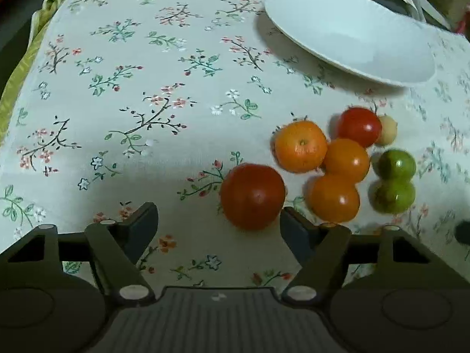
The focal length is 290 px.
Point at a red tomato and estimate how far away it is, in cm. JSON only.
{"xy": [252, 196], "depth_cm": 15.4}
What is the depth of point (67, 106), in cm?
21.8
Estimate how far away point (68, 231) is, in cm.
15.8
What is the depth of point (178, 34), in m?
0.293
